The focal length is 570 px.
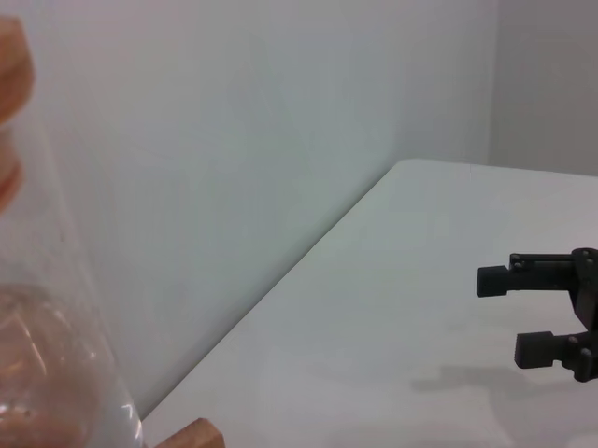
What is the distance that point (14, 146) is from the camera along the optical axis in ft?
1.05

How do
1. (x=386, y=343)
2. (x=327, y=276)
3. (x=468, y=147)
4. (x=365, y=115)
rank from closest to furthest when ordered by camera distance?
(x=386, y=343)
(x=327, y=276)
(x=365, y=115)
(x=468, y=147)

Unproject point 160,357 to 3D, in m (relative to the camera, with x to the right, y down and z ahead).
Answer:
(-0.105, 0.104, 0.452)

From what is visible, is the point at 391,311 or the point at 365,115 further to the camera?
the point at 365,115

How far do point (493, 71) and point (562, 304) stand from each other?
704 millimetres

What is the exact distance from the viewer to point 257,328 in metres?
0.52

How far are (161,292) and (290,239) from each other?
0.19m

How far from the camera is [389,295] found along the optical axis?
549 millimetres

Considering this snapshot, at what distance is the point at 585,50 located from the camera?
3.323 feet

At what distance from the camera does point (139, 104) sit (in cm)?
38.8

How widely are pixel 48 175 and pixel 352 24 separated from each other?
1.327 ft

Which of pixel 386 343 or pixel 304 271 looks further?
pixel 304 271

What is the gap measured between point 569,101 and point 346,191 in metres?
0.61

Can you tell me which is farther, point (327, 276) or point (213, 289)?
point (327, 276)

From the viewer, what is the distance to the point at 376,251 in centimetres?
61.9

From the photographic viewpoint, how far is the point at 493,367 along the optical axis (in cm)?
45.5

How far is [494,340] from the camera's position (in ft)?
1.58

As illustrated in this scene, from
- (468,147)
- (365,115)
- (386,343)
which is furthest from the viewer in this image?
(468,147)

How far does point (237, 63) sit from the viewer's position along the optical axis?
0.47 m

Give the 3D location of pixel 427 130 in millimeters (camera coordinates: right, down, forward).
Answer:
(207, -149, 877)

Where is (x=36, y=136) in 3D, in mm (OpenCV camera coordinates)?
(-146, -52, 328)

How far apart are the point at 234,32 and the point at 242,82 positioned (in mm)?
41

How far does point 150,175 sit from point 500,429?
30.5cm
